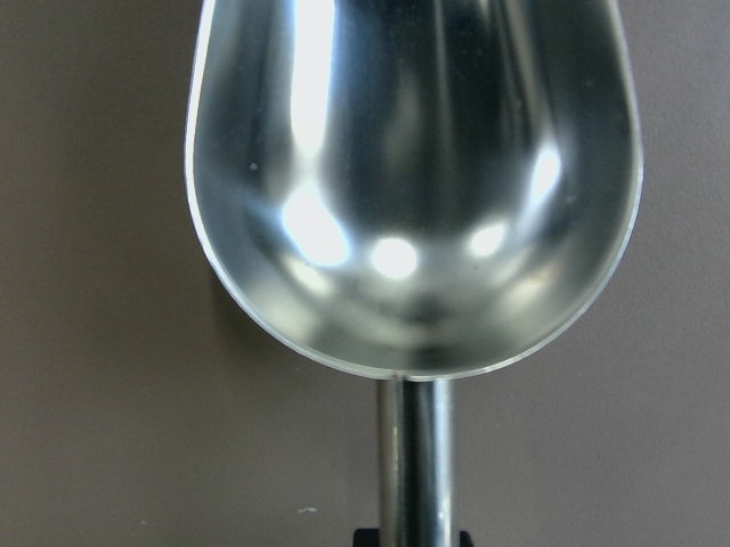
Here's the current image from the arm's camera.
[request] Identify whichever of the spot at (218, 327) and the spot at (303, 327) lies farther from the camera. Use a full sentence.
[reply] Between the spot at (218, 327) and the spot at (303, 327), the object deeper in the scene is the spot at (218, 327).
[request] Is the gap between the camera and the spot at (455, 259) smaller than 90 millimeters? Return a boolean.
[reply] False
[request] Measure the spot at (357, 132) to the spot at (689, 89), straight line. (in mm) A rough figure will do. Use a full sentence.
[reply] The vector from the spot at (357, 132) to the spot at (689, 89) has a length of 98 millimeters.
